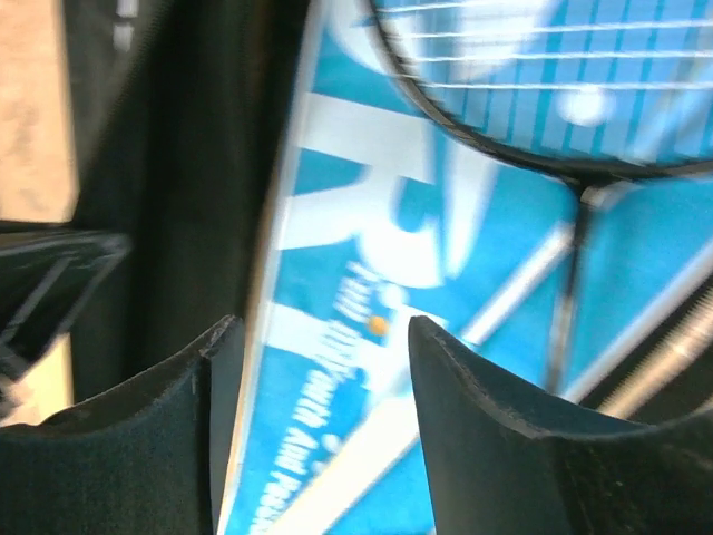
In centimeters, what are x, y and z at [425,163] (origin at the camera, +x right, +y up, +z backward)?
(3.1, 4.8, -22.7)

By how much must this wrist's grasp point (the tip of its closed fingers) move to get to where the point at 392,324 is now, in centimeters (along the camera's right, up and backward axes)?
(2.8, -1.2, -10.2)

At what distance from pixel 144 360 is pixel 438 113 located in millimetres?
246

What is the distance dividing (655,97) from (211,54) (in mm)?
207

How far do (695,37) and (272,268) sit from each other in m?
0.211

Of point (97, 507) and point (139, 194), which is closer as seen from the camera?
point (97, 507)

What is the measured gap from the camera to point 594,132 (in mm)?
193

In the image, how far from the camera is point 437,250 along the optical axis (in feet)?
0.761

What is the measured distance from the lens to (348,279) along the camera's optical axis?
25.8 centimetres

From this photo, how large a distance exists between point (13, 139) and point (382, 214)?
1.135 ft

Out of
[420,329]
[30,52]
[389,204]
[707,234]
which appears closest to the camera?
[420,329]

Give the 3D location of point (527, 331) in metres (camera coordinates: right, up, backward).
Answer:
(0.076, -0.029, -0.219)

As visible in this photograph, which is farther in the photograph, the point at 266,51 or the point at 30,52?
the point at 30,52

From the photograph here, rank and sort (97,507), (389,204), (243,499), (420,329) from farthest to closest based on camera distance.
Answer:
1. (243,499)
2. (389,204)
3. (420,329)
4. (97,507)

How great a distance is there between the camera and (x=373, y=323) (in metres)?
0.256

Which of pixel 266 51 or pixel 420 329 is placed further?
pixel 266 51

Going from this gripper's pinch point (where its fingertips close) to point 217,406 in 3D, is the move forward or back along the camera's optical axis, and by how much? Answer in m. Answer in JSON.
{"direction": "back", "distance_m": 0.038}

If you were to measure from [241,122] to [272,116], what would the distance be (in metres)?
0.020

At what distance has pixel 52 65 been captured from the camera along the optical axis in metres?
0.348

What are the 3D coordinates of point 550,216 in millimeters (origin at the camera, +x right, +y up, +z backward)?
(81, 21, -205)

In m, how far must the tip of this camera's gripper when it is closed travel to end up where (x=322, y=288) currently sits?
0.117

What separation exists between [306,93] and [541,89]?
111mm

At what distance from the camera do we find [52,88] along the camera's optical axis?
35.4 centimetres

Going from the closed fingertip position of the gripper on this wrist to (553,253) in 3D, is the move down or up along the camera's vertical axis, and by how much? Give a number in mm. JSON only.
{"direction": "up", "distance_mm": 23}

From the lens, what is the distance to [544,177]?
204 mm

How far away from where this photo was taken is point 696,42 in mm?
174

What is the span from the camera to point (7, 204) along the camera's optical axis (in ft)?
1.362
